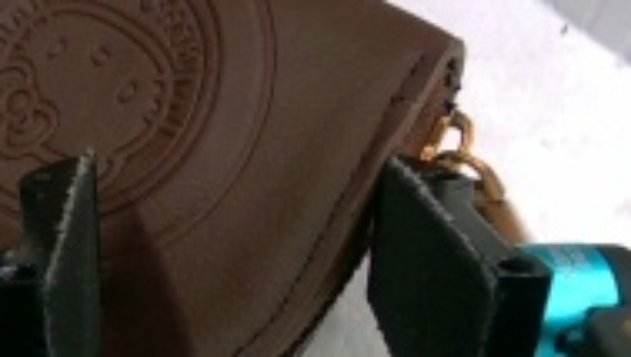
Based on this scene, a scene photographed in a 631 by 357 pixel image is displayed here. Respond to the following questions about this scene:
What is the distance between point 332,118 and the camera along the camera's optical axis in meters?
0.10

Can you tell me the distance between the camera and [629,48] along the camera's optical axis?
17.0 cm

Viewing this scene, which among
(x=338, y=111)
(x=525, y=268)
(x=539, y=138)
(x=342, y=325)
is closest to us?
(x=525, y=268)

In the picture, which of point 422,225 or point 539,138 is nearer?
point 422,225

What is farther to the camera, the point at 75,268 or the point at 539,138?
the point at 539,138

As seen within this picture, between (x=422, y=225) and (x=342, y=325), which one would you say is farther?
(x=342, y=325)

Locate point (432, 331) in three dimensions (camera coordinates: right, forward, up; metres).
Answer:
(0.013, 0.086, -0.018)

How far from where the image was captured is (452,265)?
0.265ft

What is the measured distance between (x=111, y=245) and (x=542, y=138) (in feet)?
0.31

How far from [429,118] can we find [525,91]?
0.07 metres

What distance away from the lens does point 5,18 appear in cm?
11.3

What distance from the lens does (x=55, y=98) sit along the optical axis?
0.10 metres

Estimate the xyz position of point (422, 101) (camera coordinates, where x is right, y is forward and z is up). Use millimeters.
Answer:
(13, 101, 10)

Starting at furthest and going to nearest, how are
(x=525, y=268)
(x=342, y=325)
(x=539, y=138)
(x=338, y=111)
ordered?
(x=539, y=138)
(x=342, y=325)
(x=338, y=111)
(x=525, y=268)

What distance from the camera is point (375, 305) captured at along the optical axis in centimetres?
10.2

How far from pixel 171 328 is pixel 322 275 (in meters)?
0.02

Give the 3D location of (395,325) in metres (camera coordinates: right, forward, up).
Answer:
(0.010, 0.096, -0.019)

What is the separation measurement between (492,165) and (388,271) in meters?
0.06

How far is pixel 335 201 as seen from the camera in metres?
0.09

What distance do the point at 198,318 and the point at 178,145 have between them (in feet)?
0.08

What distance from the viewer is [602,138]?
0.516ft

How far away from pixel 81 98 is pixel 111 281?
29 mm

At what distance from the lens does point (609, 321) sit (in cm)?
7.6
